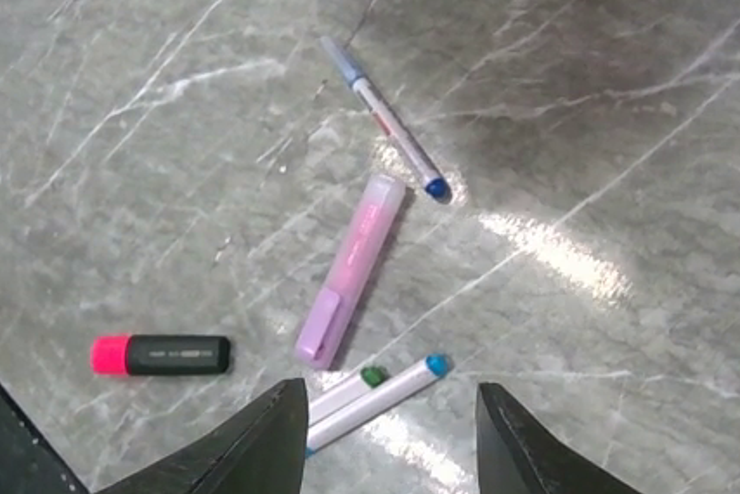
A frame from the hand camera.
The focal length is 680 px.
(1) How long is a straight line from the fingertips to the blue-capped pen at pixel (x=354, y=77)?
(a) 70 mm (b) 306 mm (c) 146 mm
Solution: (b) 306 mm
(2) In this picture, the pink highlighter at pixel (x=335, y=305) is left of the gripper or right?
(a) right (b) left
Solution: (b) left
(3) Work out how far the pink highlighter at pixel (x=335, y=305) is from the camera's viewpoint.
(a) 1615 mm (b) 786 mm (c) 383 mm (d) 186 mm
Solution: (c) 383 mm
